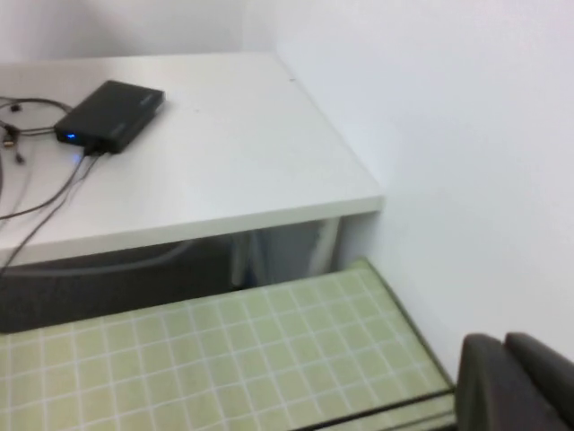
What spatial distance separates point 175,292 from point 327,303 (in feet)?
3.40

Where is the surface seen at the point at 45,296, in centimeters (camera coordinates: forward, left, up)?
(171.4, 74.9, -21.6)

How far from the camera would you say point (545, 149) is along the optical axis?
585mm

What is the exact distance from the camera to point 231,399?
69.0 centimetres

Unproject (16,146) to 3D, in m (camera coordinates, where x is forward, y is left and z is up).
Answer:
(0.921, 0.450, 0.135)

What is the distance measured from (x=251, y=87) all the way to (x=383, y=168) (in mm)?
410

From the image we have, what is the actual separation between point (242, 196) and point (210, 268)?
0.99 metres

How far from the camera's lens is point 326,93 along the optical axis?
1072 mm

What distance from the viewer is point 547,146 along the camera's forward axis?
58.3 cm

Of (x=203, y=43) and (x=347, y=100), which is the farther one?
(x=203, y=43)

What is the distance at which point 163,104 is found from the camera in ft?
3.58

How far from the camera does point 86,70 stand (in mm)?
1168

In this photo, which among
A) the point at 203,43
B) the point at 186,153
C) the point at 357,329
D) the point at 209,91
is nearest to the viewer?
the point at 357,329

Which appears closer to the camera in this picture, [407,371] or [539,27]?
[539,27]

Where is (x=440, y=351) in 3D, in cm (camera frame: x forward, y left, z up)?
(78.2, -22.2, -17.7)

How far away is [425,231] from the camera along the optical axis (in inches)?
32.45

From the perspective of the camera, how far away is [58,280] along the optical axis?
5.804ft

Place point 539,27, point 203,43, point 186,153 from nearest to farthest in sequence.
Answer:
point 539,27, point 186,153, point 203,43

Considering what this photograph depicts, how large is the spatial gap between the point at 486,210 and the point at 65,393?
572 mm

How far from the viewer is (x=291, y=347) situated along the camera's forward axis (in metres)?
0.76

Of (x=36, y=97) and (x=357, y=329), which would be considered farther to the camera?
(x=36, y=97)

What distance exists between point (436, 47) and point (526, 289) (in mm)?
333

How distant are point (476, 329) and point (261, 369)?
0.971 ft
